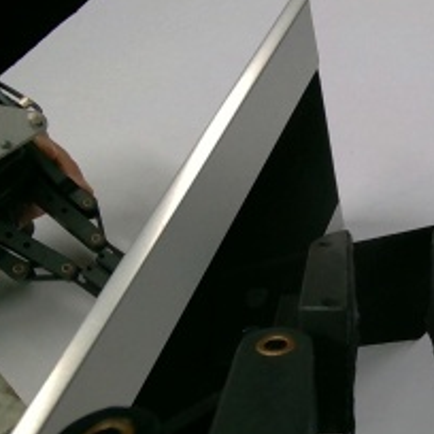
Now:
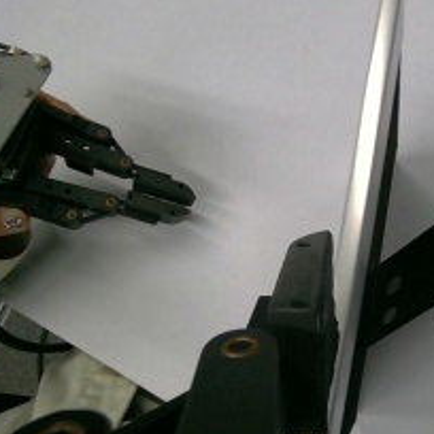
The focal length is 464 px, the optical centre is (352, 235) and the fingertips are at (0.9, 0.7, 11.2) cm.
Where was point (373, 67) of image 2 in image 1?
[251, 66]
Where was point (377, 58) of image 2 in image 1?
[258, 61]
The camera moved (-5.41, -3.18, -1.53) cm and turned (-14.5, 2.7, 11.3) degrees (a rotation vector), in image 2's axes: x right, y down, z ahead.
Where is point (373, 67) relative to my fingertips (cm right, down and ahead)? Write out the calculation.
In image 1: (251, 66)
Lens distortion: small
Without the rotation = (251, 66) rotated by (14.5, -2.7, -11.3) degrees = (164, -56)
Parallax in x = 164 - 373 = -209 px
Pixels from centre = 164 - 352 = -188 px
Depth = (focal length * move right - pixels from centre * move ahead) / parallax = (464 * (-5.41) - (-188) * (-1.53)) / (-209) = (-2510.24 - 287.64) / (-209) = -2797.88 / (-209) = 13.4 cm
Right of the camera = (x - centre x) * depth / focal length = (373 - 352) * 13.4 / 464 = 0.6 cm
Down from the camera = (y - centre y) * depth / focal length = (67 - 235) * 13.4 / 464 = -4.9 cm
From the fingertips = (right, down, depth) - fingertips = (0.6, -4.9, 13.4) - (0.9, 0.7, 11.2) = (-0.3, -5.6, 2.2) cm
Between the fingers? no
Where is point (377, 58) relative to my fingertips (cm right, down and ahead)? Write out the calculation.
In image 1: (258, 61)
Lens distortion: small
Without the rotation = (258, 61) rotated by (14.5, -2.7, -11.3) degrees = (170, -64)
Parallax in x = 170 - 377 = -207 px
Pixels from centre = 170 - 352 = -182 px
Depth = (focal length * move right - pixels from centre * move ahead) / parallax = (464 * (-5.41) - (-182) * (-1.53)) / (-207) = (-2510.24 - 278.46) / (-207) = -2788.7 / (-207) = 13.5 cm
Right of the camera = (x - centre x) * depth / focal length = (377 - 352) * 13.5 / 464 = 0.7 cm
Down from the camera = (y - centre y) * depth / focal length = (58 - 235) * 13.5 / 464 = -5.1 cm
From the fingertips = (right, down, depth) - fingertips = (0.7, -5.1, 13.5) - (0.9, 0.7, 11.2) = (-0.2, -5.8, 2.3) cm
Between the fingers? no
